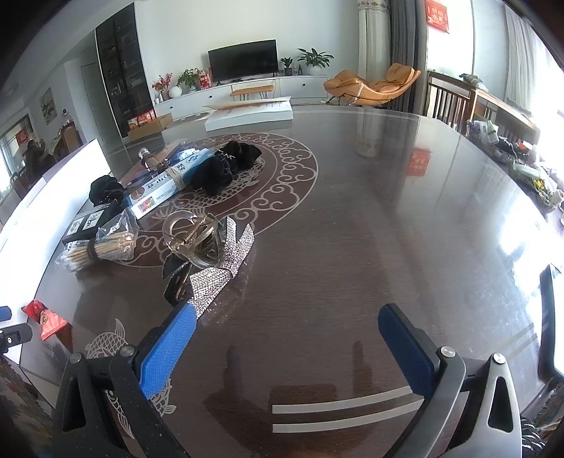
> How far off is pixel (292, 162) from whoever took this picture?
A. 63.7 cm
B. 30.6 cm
B
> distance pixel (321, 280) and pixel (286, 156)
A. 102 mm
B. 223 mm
B
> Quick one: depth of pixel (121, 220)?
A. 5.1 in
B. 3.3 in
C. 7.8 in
C
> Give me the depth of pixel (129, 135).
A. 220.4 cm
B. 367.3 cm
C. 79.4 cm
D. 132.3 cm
A
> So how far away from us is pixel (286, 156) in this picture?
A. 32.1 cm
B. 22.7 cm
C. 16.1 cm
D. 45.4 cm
A
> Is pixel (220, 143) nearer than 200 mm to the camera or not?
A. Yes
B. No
B
